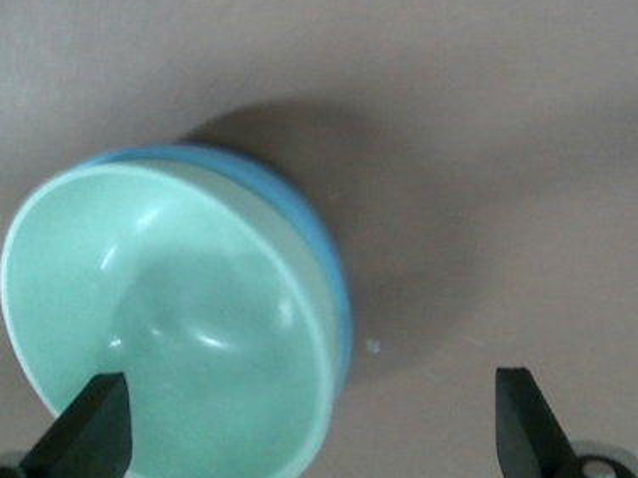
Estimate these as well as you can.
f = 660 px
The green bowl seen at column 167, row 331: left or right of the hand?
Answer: Left.
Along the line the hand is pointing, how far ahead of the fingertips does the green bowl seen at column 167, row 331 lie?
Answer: It's 104 millimeters.
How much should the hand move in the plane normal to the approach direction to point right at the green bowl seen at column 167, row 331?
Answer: Move 67 millimeters left and 29 millimeters down.
